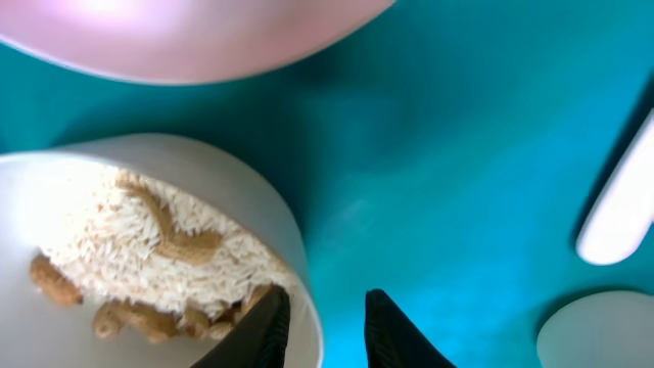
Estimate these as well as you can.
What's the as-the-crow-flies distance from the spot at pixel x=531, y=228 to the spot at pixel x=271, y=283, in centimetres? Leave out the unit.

10.5

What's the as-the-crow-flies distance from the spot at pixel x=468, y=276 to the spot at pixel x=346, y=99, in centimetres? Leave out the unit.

9.3

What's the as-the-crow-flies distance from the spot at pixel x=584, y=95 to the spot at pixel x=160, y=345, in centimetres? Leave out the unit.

18.8

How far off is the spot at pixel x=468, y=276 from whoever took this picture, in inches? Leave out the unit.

5.7

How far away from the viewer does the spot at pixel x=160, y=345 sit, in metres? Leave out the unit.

0.143

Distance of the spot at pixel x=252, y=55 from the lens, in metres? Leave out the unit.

0.087

